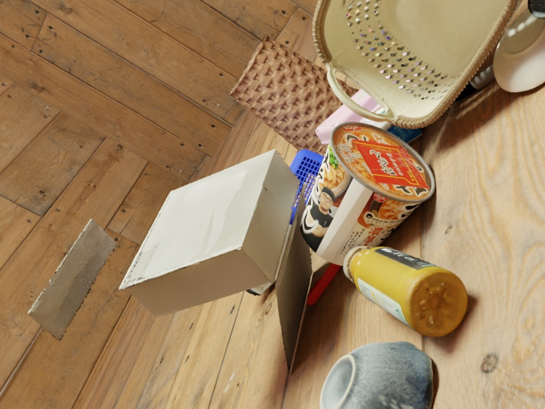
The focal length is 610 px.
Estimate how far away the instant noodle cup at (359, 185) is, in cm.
66.4
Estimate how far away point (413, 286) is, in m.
0.52
